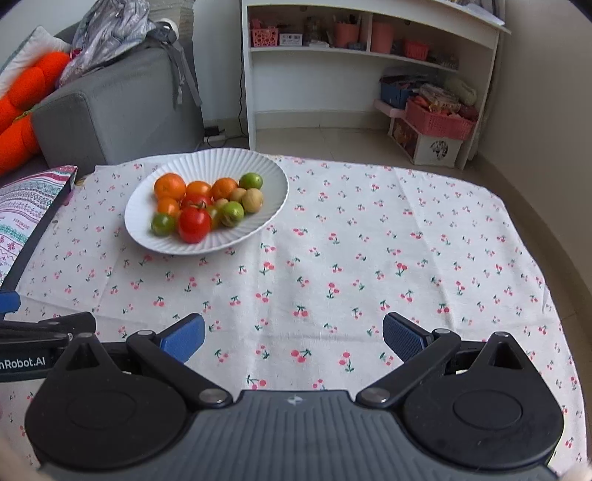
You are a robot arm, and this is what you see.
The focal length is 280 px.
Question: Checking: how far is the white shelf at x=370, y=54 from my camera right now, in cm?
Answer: 88.0

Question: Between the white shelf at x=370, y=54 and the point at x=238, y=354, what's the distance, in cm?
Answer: 116.3

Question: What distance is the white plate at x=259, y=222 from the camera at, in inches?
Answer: 11.4

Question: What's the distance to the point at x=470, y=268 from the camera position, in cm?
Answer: 28.9

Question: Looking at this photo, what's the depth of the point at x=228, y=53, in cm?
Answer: 95.0

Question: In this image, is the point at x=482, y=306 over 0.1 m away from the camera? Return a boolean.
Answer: true

